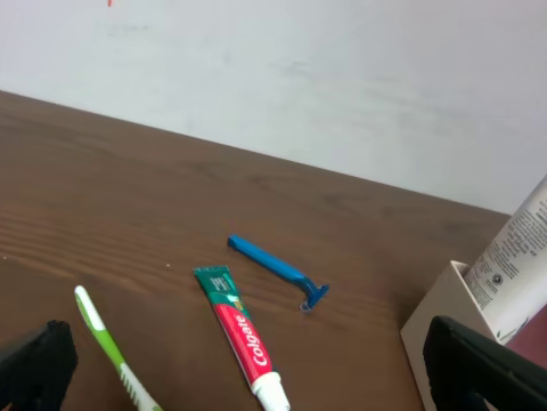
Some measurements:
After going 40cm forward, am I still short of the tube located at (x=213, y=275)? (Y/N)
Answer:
N
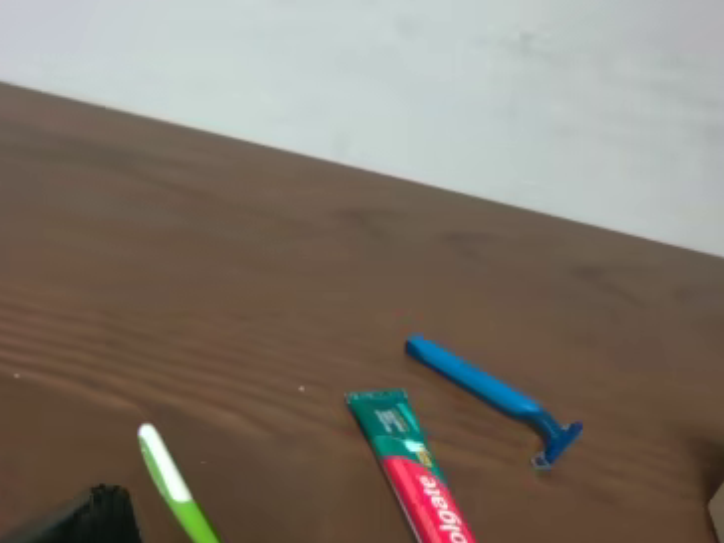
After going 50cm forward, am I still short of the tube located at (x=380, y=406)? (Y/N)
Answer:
N
